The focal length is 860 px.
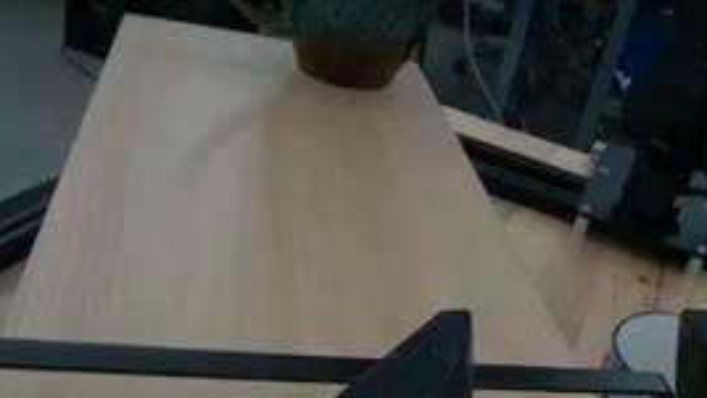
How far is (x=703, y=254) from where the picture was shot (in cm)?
72.0

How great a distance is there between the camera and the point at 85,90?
297.4 centimetres

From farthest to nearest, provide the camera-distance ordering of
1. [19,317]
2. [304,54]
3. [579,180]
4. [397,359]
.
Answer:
[579,180], [304,54], [19,317], [397,359]

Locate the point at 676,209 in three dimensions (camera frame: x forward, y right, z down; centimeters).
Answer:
(73.6, 29.1, 0.9)

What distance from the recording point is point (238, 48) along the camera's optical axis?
0.565 meters

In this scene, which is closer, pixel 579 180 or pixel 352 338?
pixel 352 338

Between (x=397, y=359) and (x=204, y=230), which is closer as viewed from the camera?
(x=397, y=359)

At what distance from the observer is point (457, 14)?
3.604 m

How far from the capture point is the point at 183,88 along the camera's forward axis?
485mm

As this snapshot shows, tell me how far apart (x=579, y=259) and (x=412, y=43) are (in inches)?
10.58

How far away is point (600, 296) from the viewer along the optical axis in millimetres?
656

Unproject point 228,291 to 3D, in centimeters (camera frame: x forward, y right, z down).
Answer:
(31.4, -4.2, 3.3)

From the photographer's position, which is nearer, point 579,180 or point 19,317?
point 19,317

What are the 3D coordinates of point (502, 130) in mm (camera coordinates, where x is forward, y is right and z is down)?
(912, 162, -74)

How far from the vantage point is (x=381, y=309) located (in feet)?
1.051

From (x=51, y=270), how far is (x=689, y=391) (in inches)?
10.18

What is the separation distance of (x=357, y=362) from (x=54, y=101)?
2792mm

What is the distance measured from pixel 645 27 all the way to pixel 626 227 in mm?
2421

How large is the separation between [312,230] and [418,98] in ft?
0.685

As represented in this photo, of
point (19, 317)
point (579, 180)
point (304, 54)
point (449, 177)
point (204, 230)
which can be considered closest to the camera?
point (19, 317)

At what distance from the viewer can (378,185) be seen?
0.416 metres

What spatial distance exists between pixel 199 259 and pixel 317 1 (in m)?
0.232

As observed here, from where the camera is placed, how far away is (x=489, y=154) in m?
0.838
